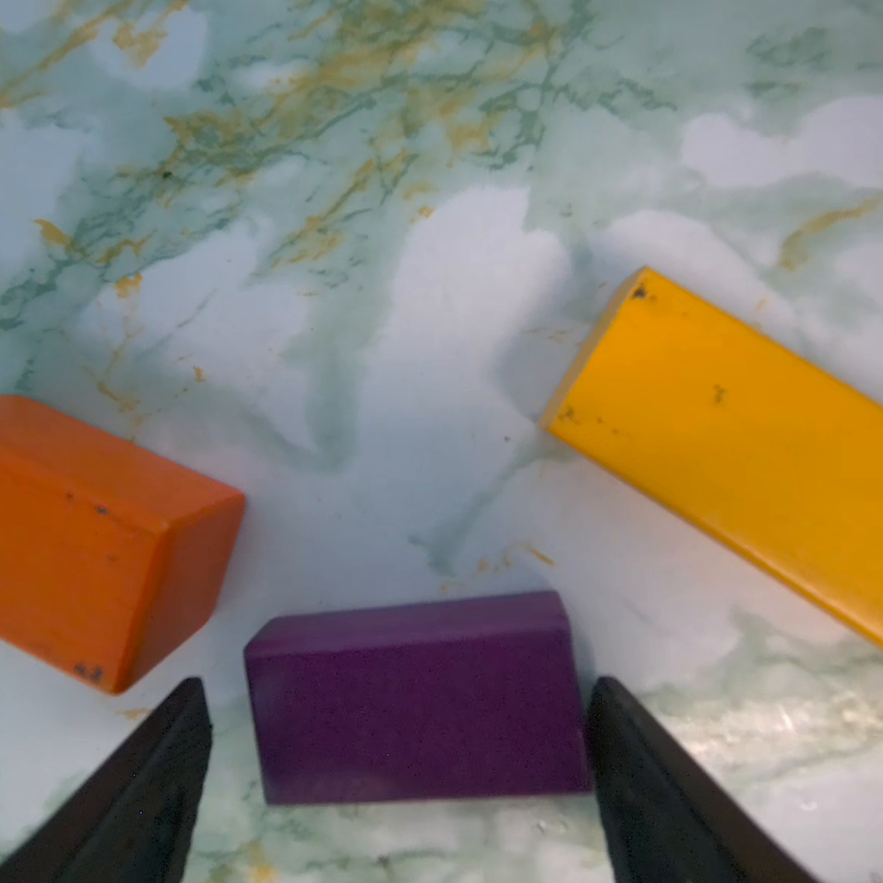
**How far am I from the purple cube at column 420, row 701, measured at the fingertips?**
My estimate: 0.009 meters.

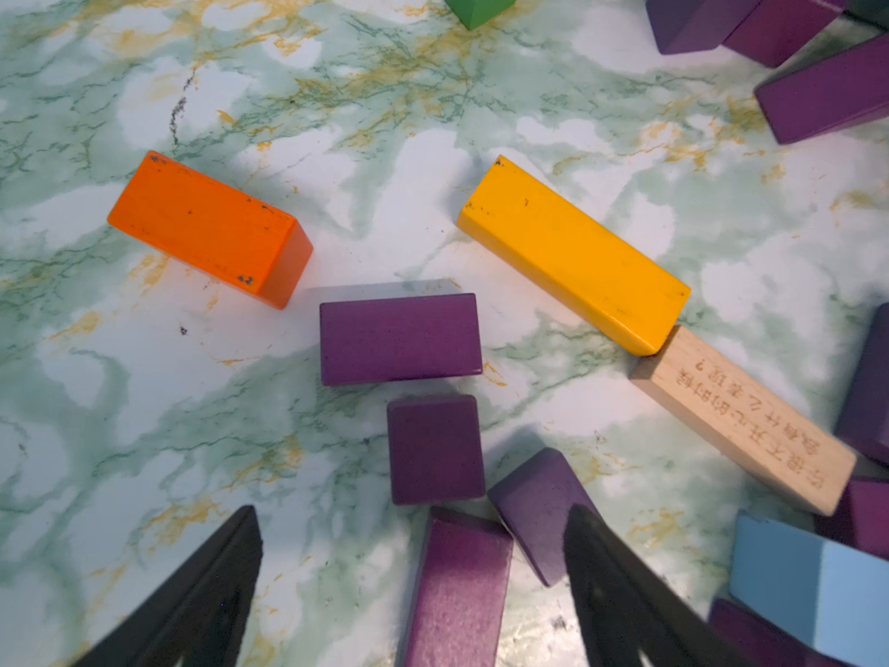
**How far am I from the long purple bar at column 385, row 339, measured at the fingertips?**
My estimate: 0.060 meters.

